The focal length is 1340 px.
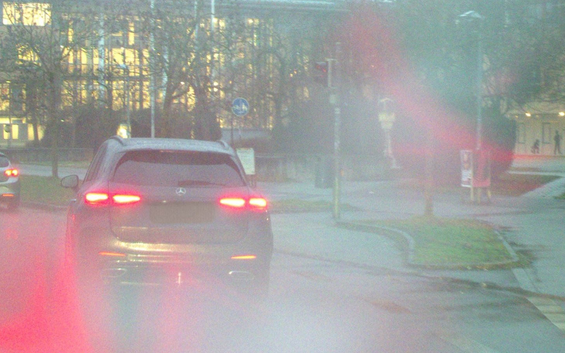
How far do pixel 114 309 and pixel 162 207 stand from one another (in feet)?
3.15

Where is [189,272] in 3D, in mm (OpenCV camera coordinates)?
(-803, 819, 11530)

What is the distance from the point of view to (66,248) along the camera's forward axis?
11367mm

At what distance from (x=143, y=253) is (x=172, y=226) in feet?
1.13

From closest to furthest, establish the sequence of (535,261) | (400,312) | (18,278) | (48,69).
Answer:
(18,278)
(400,312)
(535,261)
(48,69)

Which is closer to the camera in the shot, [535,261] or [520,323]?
[520,323]

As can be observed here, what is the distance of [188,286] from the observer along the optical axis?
11.5m

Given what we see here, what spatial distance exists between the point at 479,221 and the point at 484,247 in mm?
4734

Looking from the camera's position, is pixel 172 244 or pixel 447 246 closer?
pixel 172 244

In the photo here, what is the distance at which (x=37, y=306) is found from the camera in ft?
37.0

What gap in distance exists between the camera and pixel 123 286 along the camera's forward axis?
11.4 m

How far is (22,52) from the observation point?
50152 mm

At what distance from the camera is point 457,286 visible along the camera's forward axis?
14839 mm

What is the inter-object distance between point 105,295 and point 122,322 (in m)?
0.28

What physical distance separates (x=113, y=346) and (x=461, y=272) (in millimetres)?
6820

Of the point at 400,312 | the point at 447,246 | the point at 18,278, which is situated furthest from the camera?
the point at 447,246

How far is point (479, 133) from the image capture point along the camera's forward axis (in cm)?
3742

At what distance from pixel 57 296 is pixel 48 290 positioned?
0.15 metres

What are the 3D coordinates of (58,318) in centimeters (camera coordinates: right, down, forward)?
(-190, 119, 1134)

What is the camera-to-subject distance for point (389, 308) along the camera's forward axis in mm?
12975

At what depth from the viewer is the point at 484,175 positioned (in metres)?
31.0

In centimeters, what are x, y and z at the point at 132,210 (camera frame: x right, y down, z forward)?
(-128, 29, 1146)

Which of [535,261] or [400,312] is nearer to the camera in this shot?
[400,312]
